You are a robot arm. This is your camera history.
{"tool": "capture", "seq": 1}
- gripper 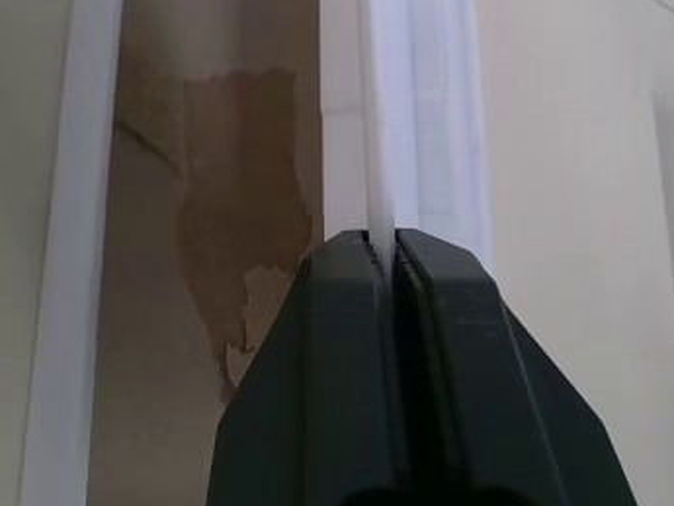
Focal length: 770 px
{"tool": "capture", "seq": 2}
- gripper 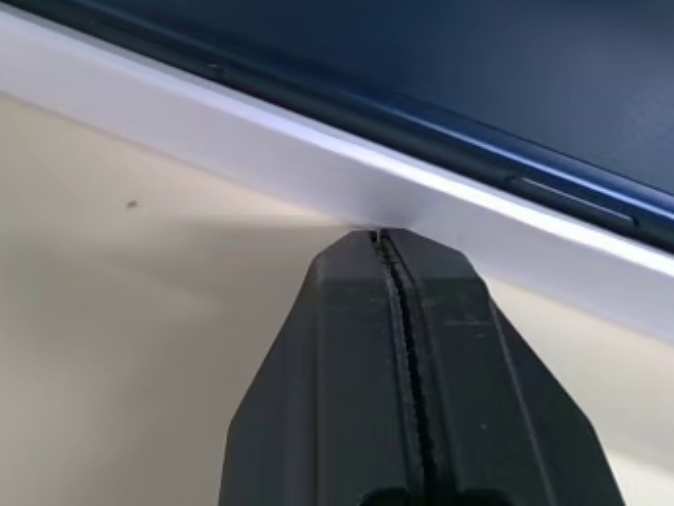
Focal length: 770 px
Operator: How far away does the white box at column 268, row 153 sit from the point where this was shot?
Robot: The white box at column 268, row 153 sits about 9.0 cm away.
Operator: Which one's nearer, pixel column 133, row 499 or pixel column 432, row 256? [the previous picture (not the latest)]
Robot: pixel column 432, row 256
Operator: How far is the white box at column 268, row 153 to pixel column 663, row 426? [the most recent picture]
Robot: 6.2 cm or so.
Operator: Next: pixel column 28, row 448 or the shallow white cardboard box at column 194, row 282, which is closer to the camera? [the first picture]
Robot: The nearer one is pixel column 28, row 448.
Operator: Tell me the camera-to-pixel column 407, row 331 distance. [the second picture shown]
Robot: It's 7.3 cm away.
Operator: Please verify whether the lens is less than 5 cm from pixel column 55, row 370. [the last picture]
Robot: No
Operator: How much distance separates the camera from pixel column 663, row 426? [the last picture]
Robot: 10.2 cm from the camera.
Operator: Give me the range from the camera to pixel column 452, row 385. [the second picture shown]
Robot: 6.6 cm, roughly.
